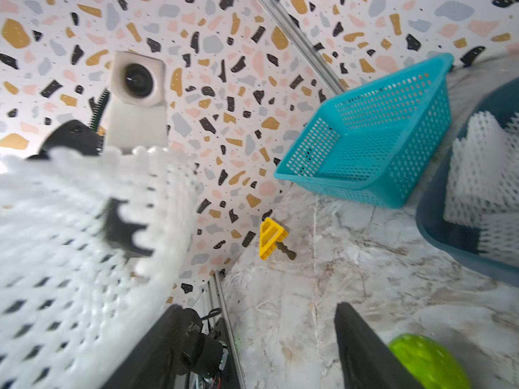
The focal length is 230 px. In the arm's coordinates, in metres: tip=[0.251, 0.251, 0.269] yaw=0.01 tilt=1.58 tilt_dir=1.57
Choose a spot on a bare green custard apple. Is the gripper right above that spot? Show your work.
Bare green custard apple: at (429, 361)
Going straight down, the gripper lands: below the image
Error right in the image ≈ 0.012 m
Error up in the image ≈ 0.059 m
Image right, in the arm's axes = (cos(yaw), sin(yaw)) = (cos(0.01), sin(0.01)) = (1.000, 0.010)
Image up, in the arm's axes = (-sin(yaw), cos(yaw)) = (-0.010, 1.000)
Move = error right · image right + error up · image up = 0.012 · (1.000, 0.010) + 0.059 · (-0.010, 1.000) = (0.011, 0.059) m
Target = tip + move = (0.251, 0.251) + (0.011, 0.059) = (0.262, 0.310) m
Distance to move = √(0.011² + 0.059²) = 0.060 m
Lined up (within 0.02 m)? 0.060 ≥ 0.02, so no
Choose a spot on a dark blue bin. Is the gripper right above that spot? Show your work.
Dark blue bin: at (502, 271)
Going straight down, the gripper lands: below the image
Error right in the image ≈ 0.104 m
Error up in the image ≈ 0.094 m
Image right, in the arm's axes = (cos(yaw), sin(yaw)) = (cos(0.01), sin(0.01)) = (1.000, 0.010)
Image up, in the arm's axes = (-sin(yaw), cos(yaw)) = (-0.010, 1.000)
Move = error right · image right + error up · image up = 0.104 · (1.000, 0.010) + 0.094 · (-0.010, 1.000) = (0.103, 0.095) m
Target = tip + move = (0.251, 0.251) + (0.103, 0.095) = (0.354, 0.346) m
Distance to move = √(0.103² + 0.095²) = 0.140 m
Lined up (within 0.02 m)? 0.140 ≥ 0.02, so no
